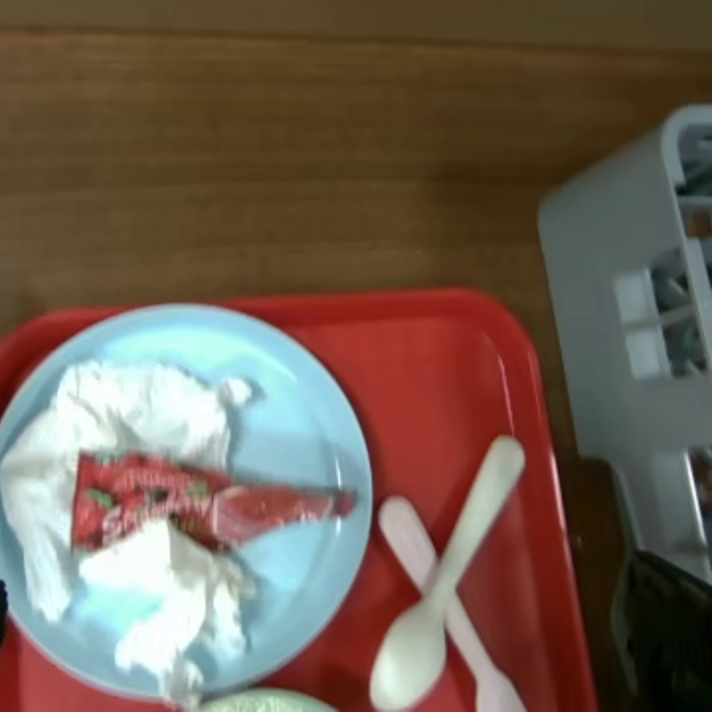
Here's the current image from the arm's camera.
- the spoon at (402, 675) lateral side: right
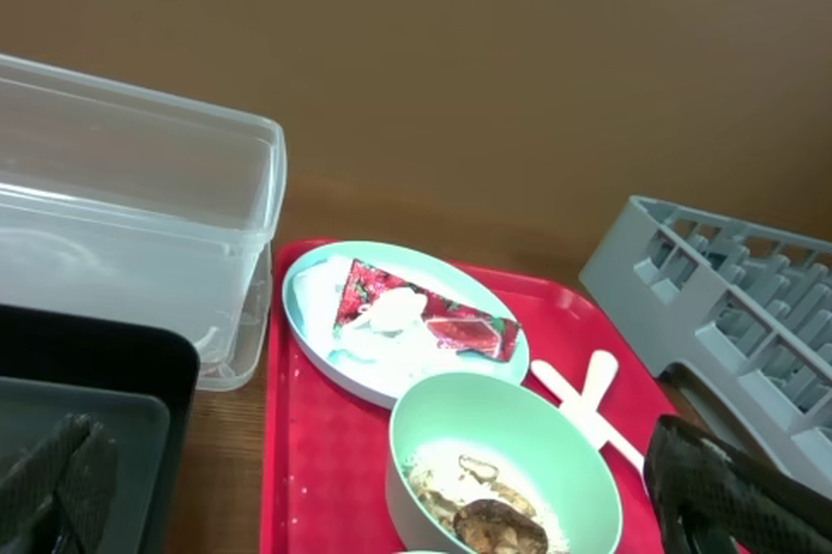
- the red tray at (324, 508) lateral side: left
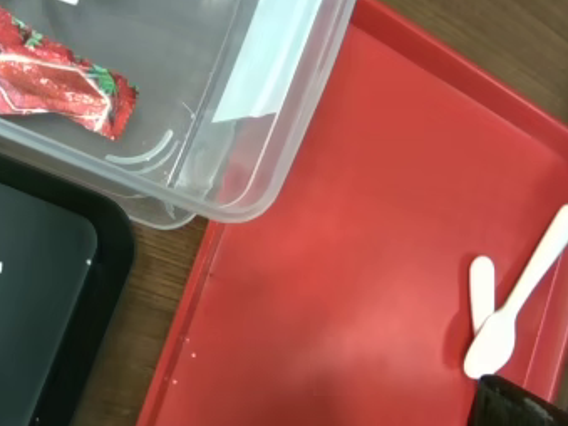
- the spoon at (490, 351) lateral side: right
